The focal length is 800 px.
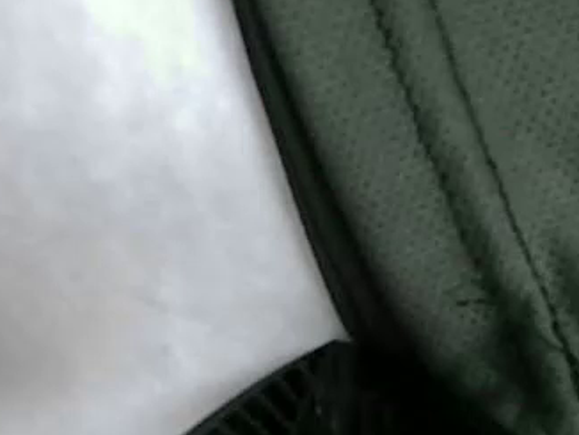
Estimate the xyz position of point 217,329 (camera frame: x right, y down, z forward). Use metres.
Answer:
(-0.011, 0.017, 0.124)

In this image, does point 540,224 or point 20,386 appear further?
point 20,386

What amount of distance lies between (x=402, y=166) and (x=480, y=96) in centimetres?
1.4

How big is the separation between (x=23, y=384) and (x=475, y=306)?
0.070 meters

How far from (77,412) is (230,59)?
6.3 centimetres

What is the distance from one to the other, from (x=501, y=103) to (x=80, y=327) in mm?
71

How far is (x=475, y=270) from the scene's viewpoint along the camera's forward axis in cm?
10.7

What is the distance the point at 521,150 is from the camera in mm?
104

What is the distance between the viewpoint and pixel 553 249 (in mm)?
105

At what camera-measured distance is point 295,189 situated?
0.109 meters

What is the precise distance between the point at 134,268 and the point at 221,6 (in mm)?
42

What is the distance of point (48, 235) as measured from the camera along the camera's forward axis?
12.4cm

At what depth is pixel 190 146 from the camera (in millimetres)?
112

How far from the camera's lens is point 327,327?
0.380 feet

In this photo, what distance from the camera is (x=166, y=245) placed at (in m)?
0.121

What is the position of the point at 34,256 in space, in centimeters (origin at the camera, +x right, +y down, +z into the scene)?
(-3.7, 0.6, 12.5)

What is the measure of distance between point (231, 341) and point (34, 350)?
0.097ft

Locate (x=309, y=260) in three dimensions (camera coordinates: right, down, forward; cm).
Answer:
(0.3, 0.6, 11.3)

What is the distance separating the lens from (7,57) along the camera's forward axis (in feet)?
0.373

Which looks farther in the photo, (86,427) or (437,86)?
(86,427)

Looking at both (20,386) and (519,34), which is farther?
(20,386)
